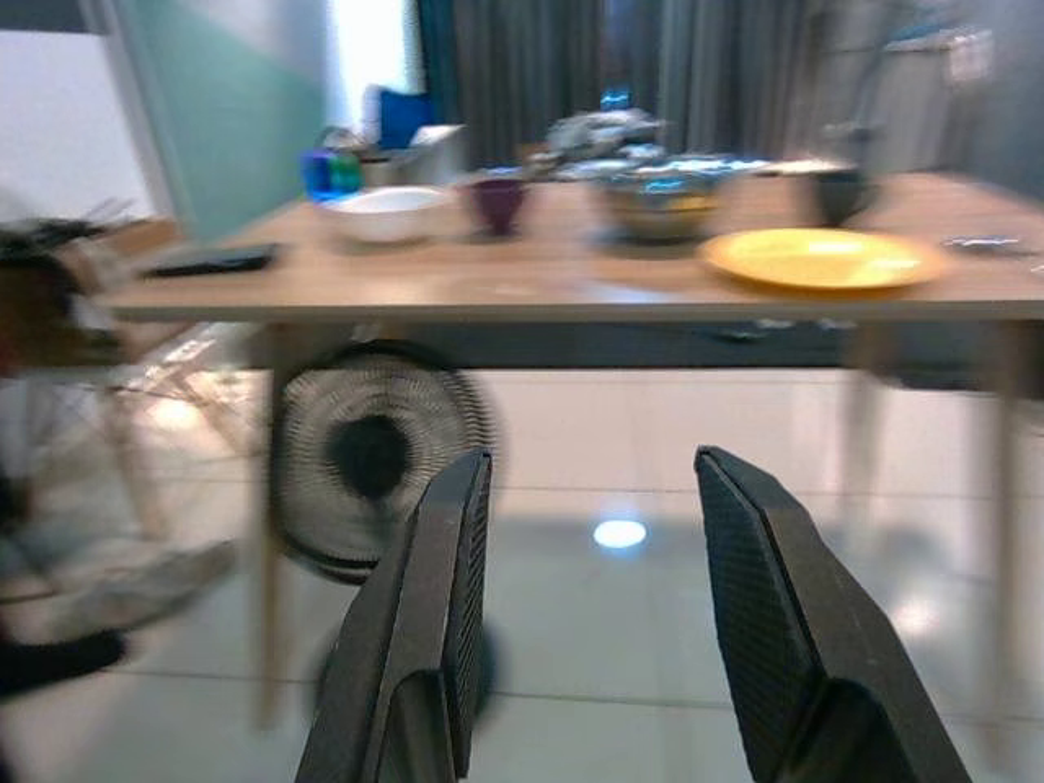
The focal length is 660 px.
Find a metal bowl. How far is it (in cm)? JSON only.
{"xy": [658, 203], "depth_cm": 80.9}
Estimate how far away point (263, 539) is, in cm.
87.0
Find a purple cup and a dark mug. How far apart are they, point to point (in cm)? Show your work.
Purple cup: pixel (498, 196), depth ~ 87.6 cm
Dark mug: pixel (845, 191), depth ~ 82.5 cm
Offset in the image plane ~ 43.8 cm
Depth offset = 87.6 - 82.5 = 5.1 cm
Straight-line distance = sqrt(offset in the image plane**2 + depth offset**2) = sqrt(43.8**2 + 5.1**2) = 44.1 cm
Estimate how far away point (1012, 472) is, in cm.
79.3
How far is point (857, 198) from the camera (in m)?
0.822
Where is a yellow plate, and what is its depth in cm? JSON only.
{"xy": [809, 248], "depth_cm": 71.6}
